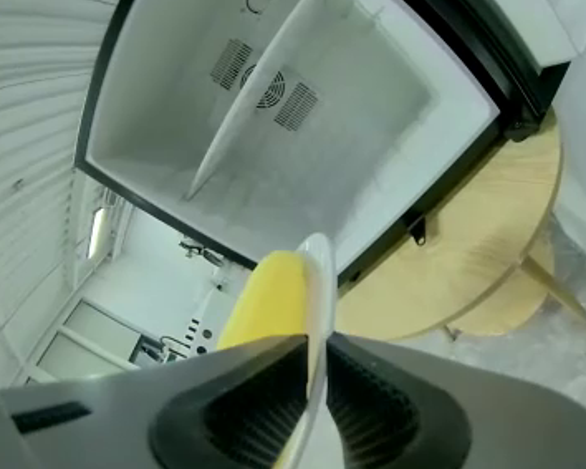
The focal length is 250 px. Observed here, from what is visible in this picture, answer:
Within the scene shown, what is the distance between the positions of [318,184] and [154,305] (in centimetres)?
481.6

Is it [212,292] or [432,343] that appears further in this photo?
[212,292]

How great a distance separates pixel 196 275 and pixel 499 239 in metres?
4.623

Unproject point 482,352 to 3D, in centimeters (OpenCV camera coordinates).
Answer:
(65.6, 43.2, 69.7)

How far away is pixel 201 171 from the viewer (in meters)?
0.342

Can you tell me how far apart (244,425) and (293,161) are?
48.0 centimetres

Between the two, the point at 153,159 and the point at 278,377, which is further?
the point at 153,159

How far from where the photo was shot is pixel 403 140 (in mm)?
389

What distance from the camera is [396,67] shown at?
0.358 meters

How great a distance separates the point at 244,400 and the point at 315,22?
49.4 cm

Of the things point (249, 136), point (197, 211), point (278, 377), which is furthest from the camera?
point (249, 136)

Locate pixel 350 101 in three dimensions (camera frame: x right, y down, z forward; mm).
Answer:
(103, -248, 421)

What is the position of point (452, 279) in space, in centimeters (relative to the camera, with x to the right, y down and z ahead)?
(18.1, 5.4, 25.0)

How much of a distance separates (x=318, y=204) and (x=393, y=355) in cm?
47.7

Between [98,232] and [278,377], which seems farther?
[98,232]

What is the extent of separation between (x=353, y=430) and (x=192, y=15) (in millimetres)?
489

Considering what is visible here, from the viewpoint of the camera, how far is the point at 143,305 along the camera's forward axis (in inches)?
168.50

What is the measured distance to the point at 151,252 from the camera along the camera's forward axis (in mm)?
4276

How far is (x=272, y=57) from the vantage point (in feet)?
0.868

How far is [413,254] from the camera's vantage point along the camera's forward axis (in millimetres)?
329

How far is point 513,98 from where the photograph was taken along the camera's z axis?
0.194 meters

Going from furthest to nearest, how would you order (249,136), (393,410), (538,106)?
1. (249,136)
2. (538,106)
3. (393,410)

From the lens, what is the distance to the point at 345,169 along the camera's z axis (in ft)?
1.640
